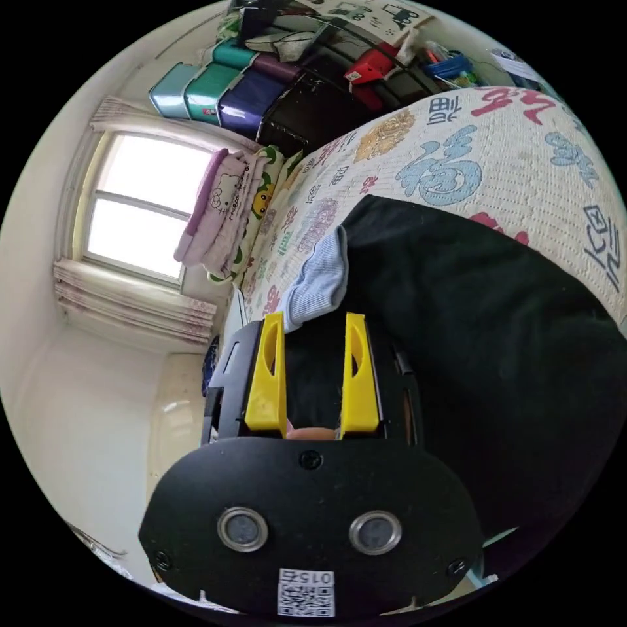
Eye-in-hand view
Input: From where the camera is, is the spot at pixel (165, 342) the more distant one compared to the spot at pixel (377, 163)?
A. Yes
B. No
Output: A
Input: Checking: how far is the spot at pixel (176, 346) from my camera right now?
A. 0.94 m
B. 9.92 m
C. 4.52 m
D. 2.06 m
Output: D
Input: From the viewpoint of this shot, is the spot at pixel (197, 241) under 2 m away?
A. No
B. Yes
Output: B
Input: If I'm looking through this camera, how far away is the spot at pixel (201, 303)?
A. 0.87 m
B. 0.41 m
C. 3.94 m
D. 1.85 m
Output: D
